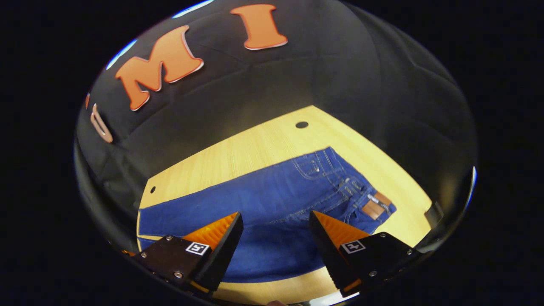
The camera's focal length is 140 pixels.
the waist at (369, 204) distance to camera: 20.8 cm
the jeans at (255, 204) distance to camera: 32.7 cm
the wooden table at (255, 153) distance to camera: 50.5 cm
pixel (211, 114) distance to camera: 50.6 cm
